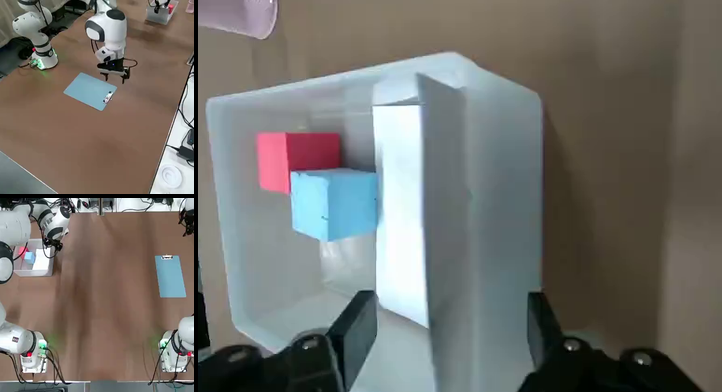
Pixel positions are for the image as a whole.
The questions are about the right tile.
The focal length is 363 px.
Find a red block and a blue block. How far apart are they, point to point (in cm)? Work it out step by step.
Red block: pixel (298, 156), depth ≈ 36.3 cm
Blue block: pixel (335, 203), depth ≈ 33.3 cm
Difference across the image ≈ 6.7 cm
Depth difference = 36.3 - 33.3 = 3.0 cm
Distance = √(difference across the image² + depth difference²) = √(6.7² + 3.0²) = 7.3 cm
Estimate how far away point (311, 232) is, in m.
0.346
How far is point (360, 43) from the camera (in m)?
0.366
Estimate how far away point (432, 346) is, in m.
0.170
